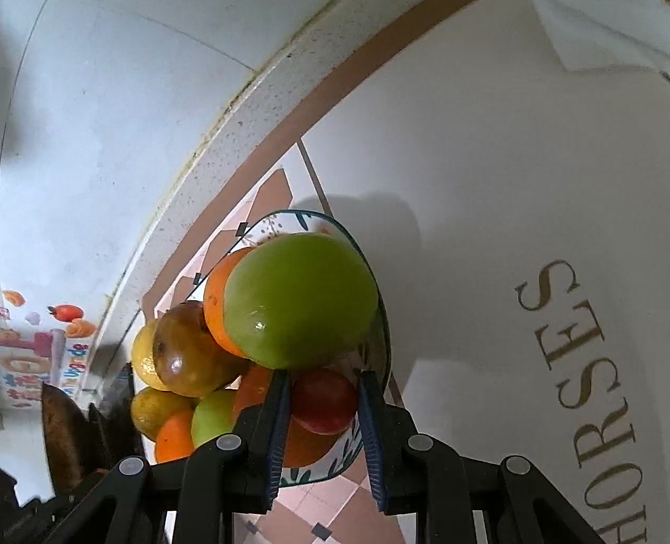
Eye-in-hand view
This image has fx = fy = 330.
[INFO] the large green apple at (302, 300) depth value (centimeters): 10.7
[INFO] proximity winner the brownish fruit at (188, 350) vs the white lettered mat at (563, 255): white lettered mat
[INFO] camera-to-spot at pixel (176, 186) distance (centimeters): 28.8
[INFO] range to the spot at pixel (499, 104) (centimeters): 14.3
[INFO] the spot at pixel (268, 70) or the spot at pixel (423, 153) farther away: spot at pixel (268, 70)
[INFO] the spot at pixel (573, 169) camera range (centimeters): 11.5
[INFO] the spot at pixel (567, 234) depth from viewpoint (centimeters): 11.5
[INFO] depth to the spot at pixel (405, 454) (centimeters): 7.3
